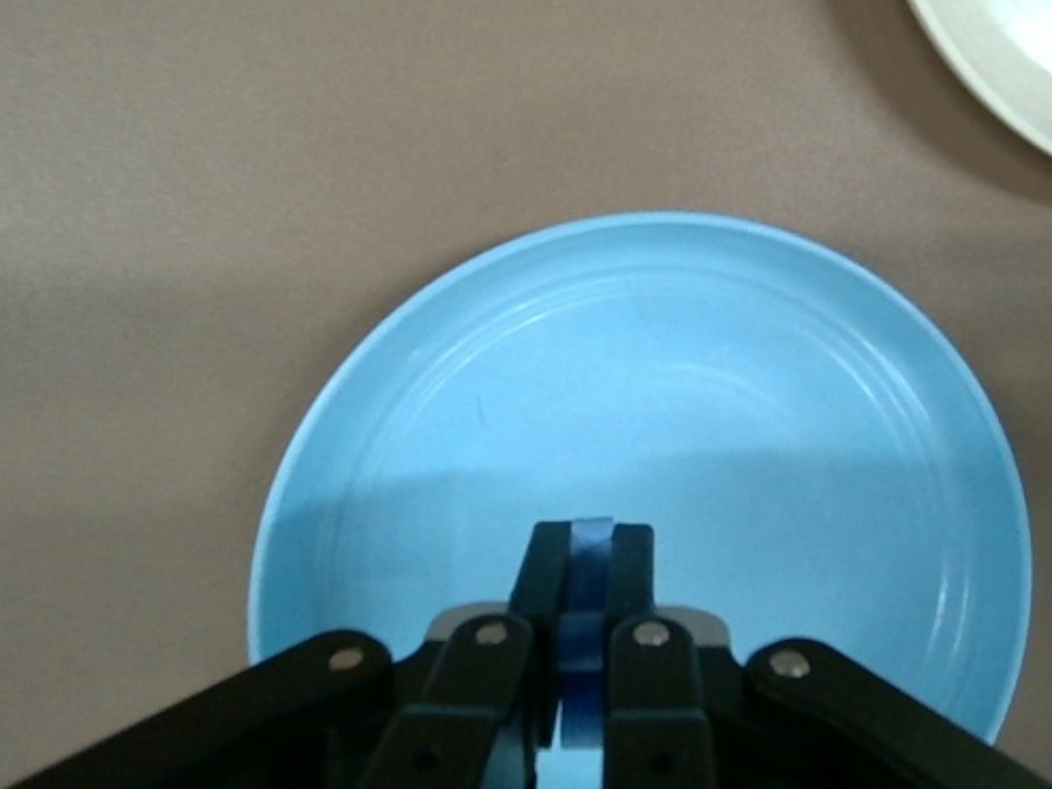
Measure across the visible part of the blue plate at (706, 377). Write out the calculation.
Actual size: about 18.1 cm
Opposite edges: (306, 417), (1020, 496)
Apparent size = sqrt((1020 - 306)^2 + (496 - 417)^2) = 718 px
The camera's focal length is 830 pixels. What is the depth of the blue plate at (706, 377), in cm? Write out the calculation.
Distance from the camera = focal length * actual size / apparent size = 830 * 18.1 / 718 = 20.9 cm
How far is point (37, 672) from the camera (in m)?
0.21
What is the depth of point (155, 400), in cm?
21.3
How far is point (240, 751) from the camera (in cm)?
9.4
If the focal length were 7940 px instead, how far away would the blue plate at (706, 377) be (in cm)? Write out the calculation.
Distance from the camera = focal length * actual size / apparent size = 7940 * 18.1 / 718 = 200.2 cm
